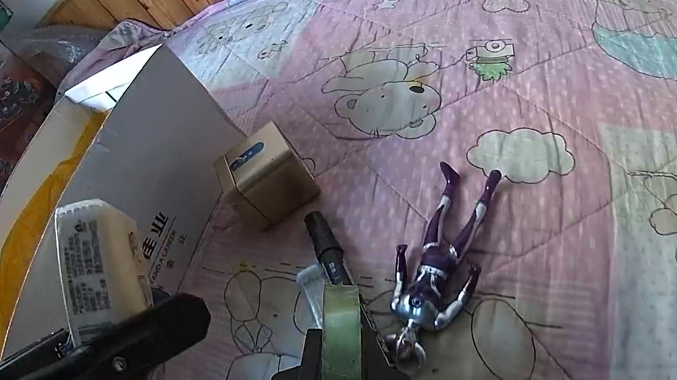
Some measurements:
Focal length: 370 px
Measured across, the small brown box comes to 5.1 cm.
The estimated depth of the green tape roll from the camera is 10.9 cm.
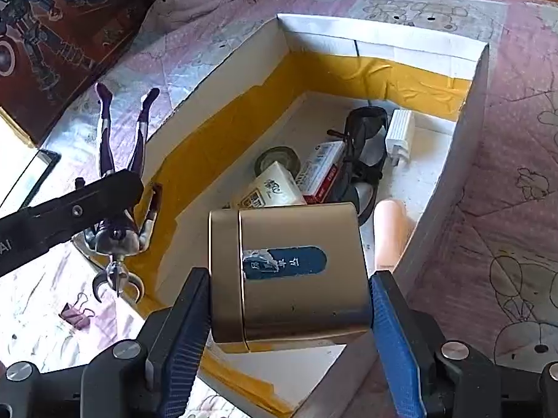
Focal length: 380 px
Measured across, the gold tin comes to 5.1 cm.
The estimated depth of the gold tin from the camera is 12.1 cm.
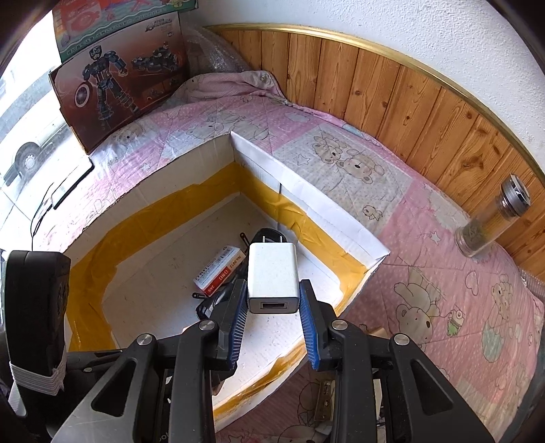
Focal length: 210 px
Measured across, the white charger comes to 2.9 cm.
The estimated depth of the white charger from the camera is 11.7 cm.
